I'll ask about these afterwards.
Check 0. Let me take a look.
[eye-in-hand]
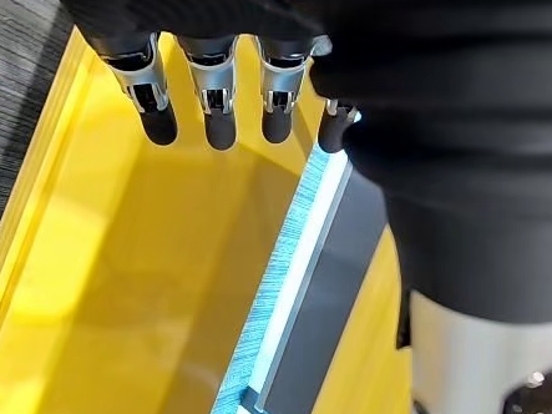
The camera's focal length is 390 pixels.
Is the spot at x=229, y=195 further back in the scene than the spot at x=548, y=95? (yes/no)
yes

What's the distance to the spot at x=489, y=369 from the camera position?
~65mm

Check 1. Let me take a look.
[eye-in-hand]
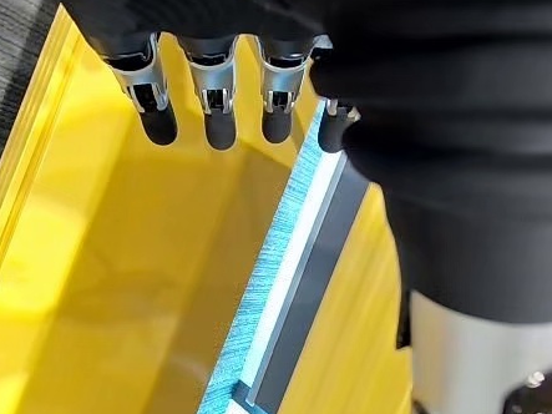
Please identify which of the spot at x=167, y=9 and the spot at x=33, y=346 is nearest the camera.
the spot at x=167, y=9

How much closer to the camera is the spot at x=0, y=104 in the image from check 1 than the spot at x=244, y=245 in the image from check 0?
118mm

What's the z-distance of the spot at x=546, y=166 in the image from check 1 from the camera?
~50mm

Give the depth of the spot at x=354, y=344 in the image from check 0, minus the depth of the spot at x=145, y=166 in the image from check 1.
-244mm

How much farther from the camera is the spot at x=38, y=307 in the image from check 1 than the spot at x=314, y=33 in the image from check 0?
229mm

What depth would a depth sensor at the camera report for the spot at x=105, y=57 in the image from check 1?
~113mm

